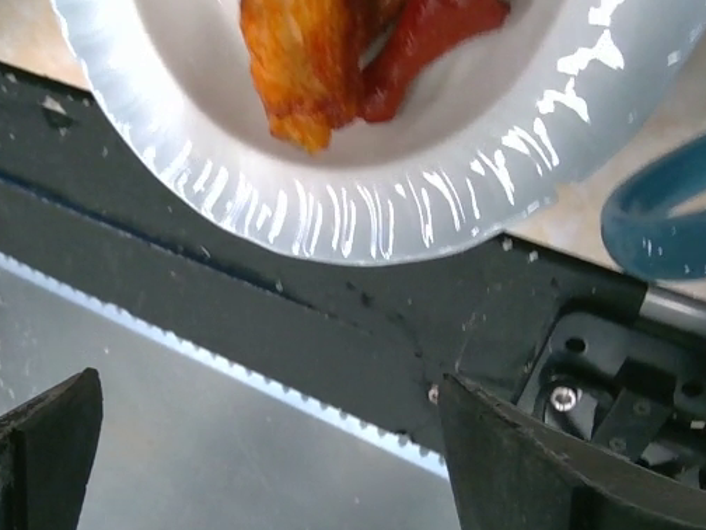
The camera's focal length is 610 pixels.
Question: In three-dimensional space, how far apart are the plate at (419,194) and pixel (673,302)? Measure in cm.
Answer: 9.8

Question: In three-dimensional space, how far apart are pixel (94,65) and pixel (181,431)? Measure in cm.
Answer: 22.8

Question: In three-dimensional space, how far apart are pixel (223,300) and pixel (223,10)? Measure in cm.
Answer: 13.4

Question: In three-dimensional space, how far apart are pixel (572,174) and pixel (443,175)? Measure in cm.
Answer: 3.7

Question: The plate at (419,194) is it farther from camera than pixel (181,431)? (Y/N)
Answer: N

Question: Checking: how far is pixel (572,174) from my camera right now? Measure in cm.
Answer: 17.2

